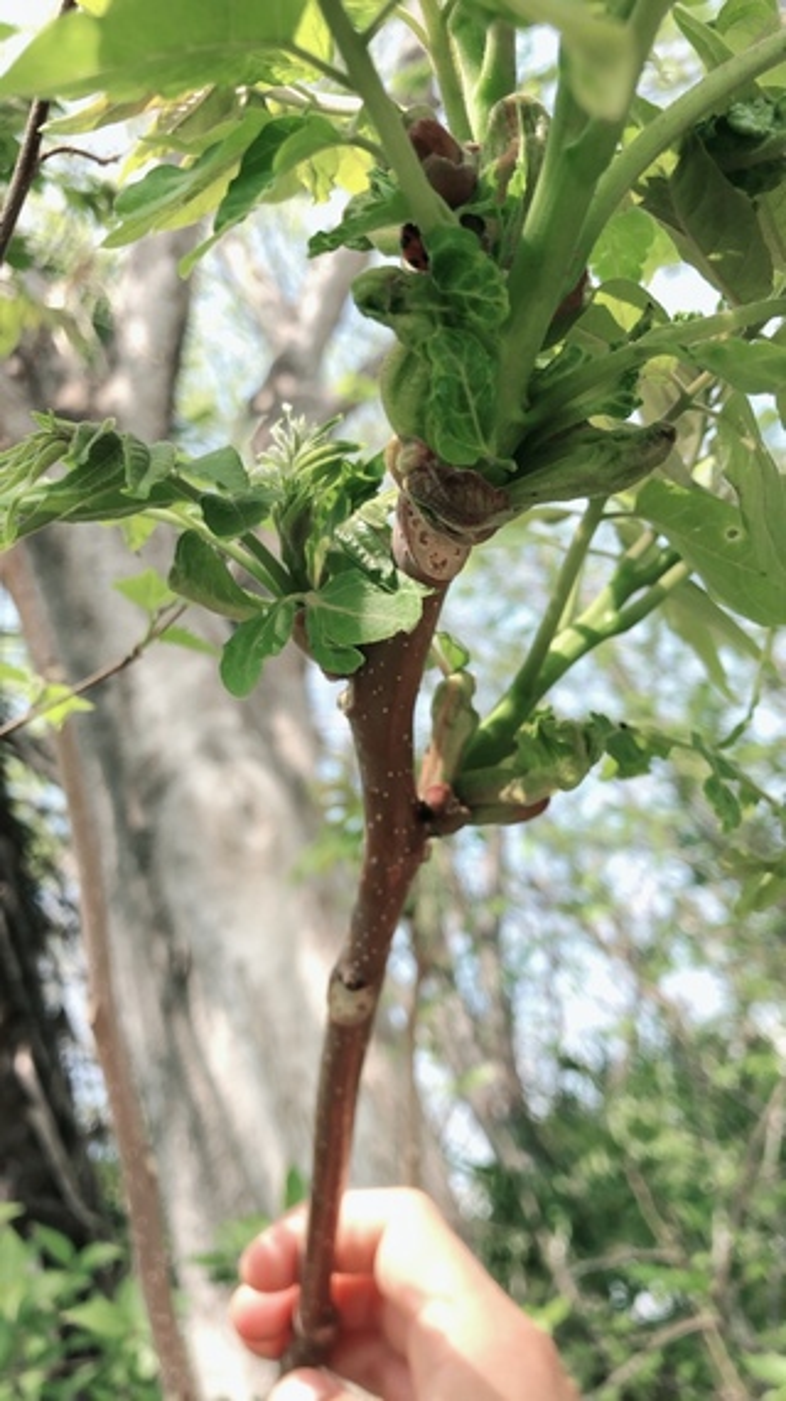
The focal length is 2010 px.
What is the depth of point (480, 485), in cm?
36.3
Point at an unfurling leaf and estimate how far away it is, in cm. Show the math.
Location: (256, 645)
Edges: (227, 689), (291, 598)
Size in the image = √((291 − 227)² + (689 − 598)²) = 111 px
Actual size ≈ 2.1 cm
Distance = focal length × actual size ÷ size in the image = 2010 × 2.1 ÷ 111 = 38.0 cm
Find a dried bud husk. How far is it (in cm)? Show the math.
Location: (423, 546)
Edges: (396, 502), (450, 581)
Size in the image = √((450 − 396)² + (581 − 502)²) = 96 px
Actual size ≈ 1.8 cm
Distance = focal length × actual size ÷ size in the image = 2010 × 1.8 ÷ 96 = 37.7 cm
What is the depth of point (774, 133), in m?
0.365
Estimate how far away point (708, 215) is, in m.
0.381
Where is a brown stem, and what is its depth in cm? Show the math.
Location: (364, 942)
Edges: (305, 1362), (438, 588)
Size in the image = √((438 − 305)² + (1362 − 588)²) = 785 px
Actual size ≈ 17.8 cm
Distance = focal length × actual size ÷ size in the image = 2010 × 17.8 ÷ 785 = 45.6 cm
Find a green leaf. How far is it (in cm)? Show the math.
Location: (713, 224)
Edges: (676, 165), (760, 296)
Size in the image = √((760 − 676)² + (296 − 165)²) = 156 px
Actual size ≈ 2.9 cm
Distance = focal length × actual size ÷ size in the image = 2010 × 2.9 ÷ 156 = 37.4 cm
